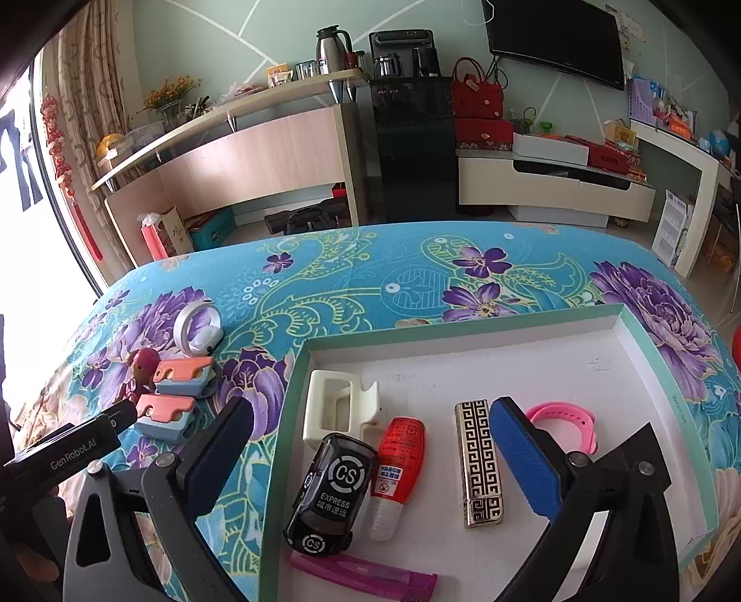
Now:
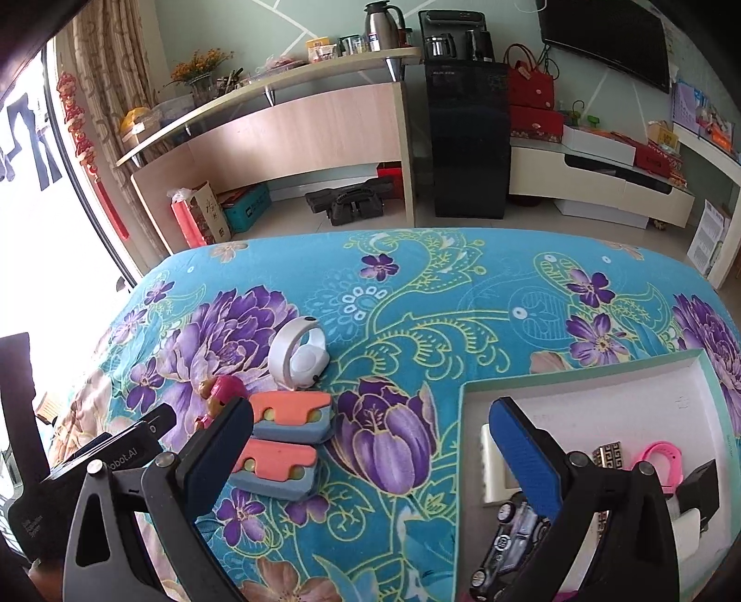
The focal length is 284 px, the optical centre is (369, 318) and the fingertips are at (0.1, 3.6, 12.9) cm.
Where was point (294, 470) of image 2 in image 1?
[176, 413]
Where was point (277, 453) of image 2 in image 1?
[168, 401]
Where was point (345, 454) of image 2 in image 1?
[220, 407]
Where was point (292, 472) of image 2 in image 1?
[174, 415]
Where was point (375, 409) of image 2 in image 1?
[248, 371]
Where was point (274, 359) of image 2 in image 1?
[176, 331]
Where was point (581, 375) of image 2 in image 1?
[433, 332]
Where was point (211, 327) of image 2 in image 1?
[149, 321]
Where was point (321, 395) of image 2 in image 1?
[205, 358]
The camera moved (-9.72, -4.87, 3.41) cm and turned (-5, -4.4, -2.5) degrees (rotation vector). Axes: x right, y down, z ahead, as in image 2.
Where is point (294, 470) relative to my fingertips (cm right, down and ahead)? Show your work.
Same point in image 1: (176, 413)
Lens distortion: large, but it mostly cancels out here
Corrected for the turn = (176, 413) rotated by (5, 4.4, 2.5) degrees = (207, 375)
Disparity in y = 375 - 470 = -95 px
Pixels from centre = 375 - 318 = 57 px
Depth = (focal length × move down - pixels from centre × move ahead) / disparity = (284 × (-4.87) - 57 × 3.41) / (-95) = (-1383.08 - 194.37) / (-95) = -1577.45 / (-95) = 16.6 cm
Right of the camera ≈ -5.0 cm
Down from the camera ≈ 10.2 cm
Offset = (right, down, depth) - fingertips = (-5.0, 10.2, 16.6) - (0.1, 3.6, 12.9) = (-5.1, 6.6, 3.7) cm
Between the fingers? no
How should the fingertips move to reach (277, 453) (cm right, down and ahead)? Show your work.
Same point in image 1: (168, 401)
Lens distortion: large, but it mostly cancels out here
Corrected for the turn = (168, 401) rotated by (5, 4.4, 2.5) degrees = (200, 364)
Disparity in y = 364 - 453 = -89 px
Pixels from centre = 364 - 318 = 46 px
Depth = (focal length × move down - pixels from centre × move ahead) / disparity = (284 × (-4.87) - 46 × 3.41) / (-89) = (-1383.08 - 156.86) / (-89) = -1539.94 / (-89) = 17.3 cm
Right of the camera ≈ -6.3 cm
Down from the camera ≈ 9.3 cm
Offset = (right, down, depth) - fingertips = (-6.3, 9.3, 17.3) - (0.1, 3.6, 12.9) = (-6.4, 5.7, 4.4) cm
Between the fingers? no
